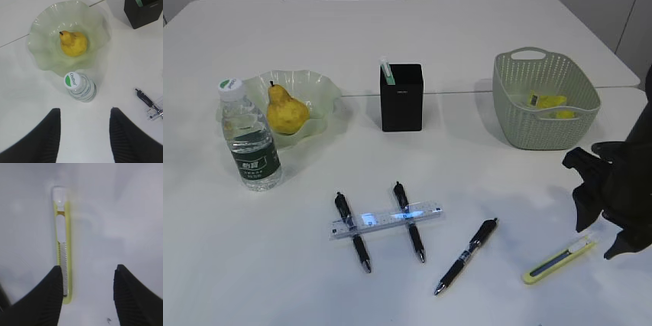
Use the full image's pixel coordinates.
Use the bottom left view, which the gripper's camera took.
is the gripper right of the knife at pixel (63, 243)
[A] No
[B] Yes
B
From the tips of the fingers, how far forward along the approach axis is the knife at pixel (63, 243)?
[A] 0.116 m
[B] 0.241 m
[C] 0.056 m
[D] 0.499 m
C
